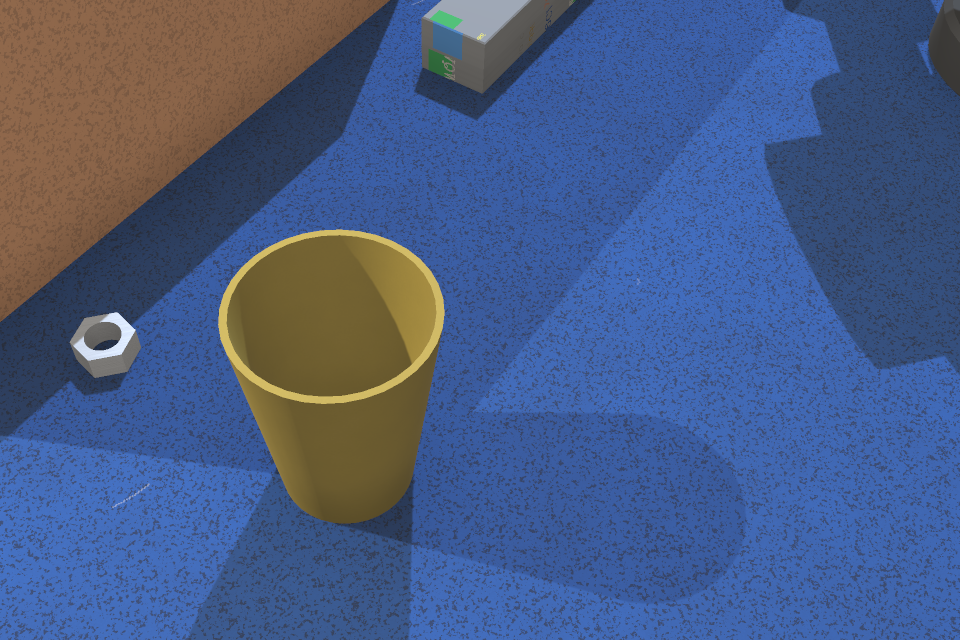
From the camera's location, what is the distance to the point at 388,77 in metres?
0.664

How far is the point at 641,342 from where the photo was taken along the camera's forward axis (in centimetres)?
54.6

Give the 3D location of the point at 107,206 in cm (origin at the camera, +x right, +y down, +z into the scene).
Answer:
(-18.8, -5.7, 56.9)

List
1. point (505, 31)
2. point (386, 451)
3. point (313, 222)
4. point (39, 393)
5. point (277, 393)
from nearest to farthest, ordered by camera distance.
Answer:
point (277, 393) → point (386, 451) → point (39, 393) → point (313, 222) → point (505, 31)

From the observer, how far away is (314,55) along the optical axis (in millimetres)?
667

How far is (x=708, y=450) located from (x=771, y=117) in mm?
238

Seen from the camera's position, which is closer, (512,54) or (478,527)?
(478,527)

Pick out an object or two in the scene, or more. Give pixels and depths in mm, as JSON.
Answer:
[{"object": "cup", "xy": [336, 345], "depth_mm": 479}]

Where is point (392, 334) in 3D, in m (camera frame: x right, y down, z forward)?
(-0.036, 0.006, 0.466)

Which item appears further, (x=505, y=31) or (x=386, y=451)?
(x=505, y=31)

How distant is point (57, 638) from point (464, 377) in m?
0.206

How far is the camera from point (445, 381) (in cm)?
52.7

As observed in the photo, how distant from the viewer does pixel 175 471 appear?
49.2cm

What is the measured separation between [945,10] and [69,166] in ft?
1.655

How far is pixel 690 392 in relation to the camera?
1.733 ft

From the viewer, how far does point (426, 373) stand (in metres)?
0.412

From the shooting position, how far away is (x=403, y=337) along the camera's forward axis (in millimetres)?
461

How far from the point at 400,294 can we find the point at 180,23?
8.15 inches
